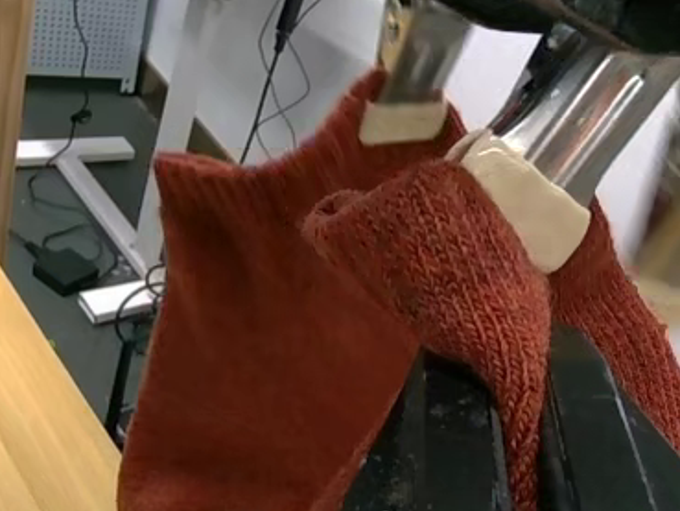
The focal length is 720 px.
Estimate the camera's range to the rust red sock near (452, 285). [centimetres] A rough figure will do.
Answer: 7 cm
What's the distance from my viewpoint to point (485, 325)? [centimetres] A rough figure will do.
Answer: 7 cm
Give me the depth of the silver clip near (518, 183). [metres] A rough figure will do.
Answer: 0.08 m
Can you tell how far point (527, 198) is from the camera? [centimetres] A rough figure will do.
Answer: 8 cm
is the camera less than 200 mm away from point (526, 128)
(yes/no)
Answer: yes
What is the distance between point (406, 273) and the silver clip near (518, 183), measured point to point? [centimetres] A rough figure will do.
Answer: 2 cm
